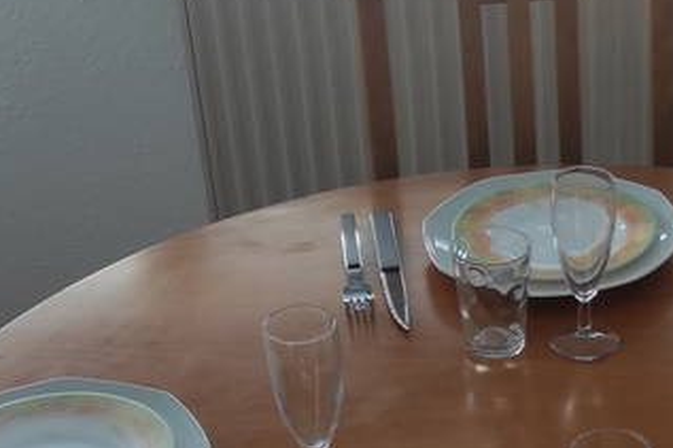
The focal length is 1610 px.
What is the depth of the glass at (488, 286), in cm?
140.1
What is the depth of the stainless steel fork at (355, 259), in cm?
152.4
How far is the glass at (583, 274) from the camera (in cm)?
136.8
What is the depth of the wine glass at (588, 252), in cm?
136.8
